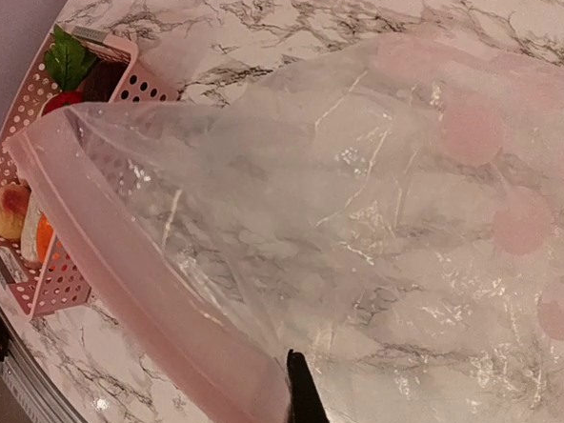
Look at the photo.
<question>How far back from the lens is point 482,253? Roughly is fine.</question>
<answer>22 centimetres</answer>
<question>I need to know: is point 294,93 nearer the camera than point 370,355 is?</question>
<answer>No</answer>
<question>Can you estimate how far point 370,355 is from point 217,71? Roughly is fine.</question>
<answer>30 centimetres</answer>
